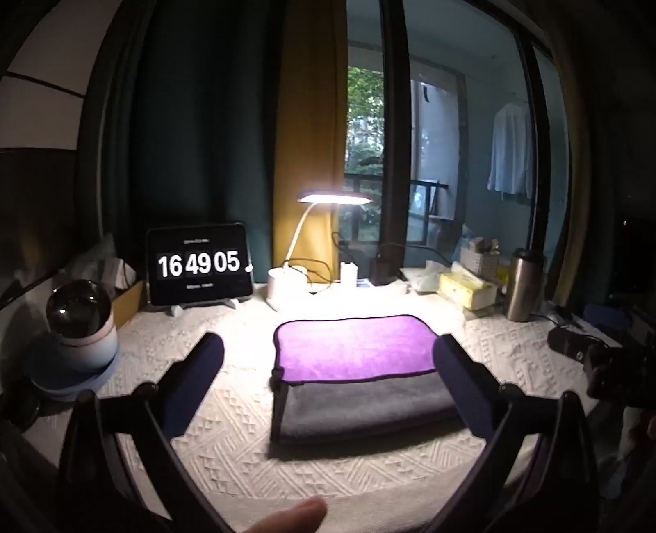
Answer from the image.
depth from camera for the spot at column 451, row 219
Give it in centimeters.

229.4 cm.

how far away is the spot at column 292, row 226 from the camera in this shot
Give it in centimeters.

58.6 cm.

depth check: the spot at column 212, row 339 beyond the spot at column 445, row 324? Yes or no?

No.

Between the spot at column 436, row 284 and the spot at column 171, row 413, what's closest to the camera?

The spot at column 171, row 413.

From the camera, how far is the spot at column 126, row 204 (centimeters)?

47.2 cm.

